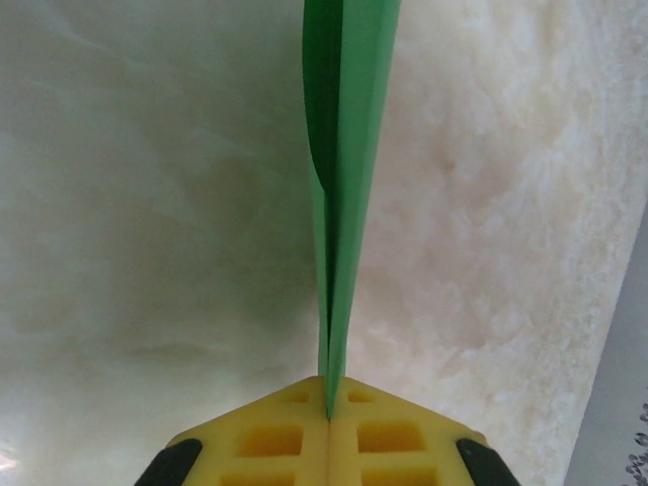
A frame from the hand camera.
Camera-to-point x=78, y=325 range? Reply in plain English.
The camera is separated from point x=78, y=325 by 10.3 cm.
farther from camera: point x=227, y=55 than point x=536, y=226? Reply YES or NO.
NO
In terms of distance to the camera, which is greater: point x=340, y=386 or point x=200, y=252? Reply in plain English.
From the camera's viewpoint, the farther of point x=340, y=386 and point x=200, y=252 is point x=200, y=252.
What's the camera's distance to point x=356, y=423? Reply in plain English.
Point x=356, y=423 appears at a camera distance of 7.0 cm.
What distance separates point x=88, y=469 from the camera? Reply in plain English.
From the viewpoint of this photo, point x=88, y=469 is 11.0 cm away.
